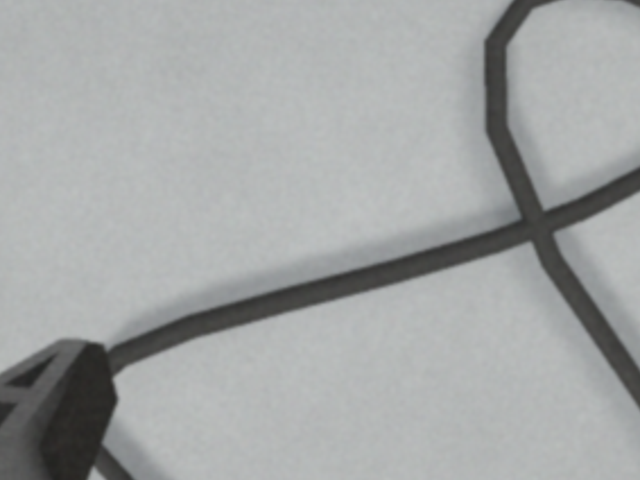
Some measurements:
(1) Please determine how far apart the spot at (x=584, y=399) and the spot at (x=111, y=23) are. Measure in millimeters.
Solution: 132 millimeters
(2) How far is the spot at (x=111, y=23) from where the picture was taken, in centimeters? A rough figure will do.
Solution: 15 centimeters
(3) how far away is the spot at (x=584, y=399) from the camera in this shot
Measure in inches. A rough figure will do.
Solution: 6 inches
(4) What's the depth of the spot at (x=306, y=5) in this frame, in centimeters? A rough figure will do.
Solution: 15 centimeters
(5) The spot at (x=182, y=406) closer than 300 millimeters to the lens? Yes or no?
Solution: Yes
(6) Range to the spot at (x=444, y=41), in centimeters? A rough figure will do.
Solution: 15 centimeters
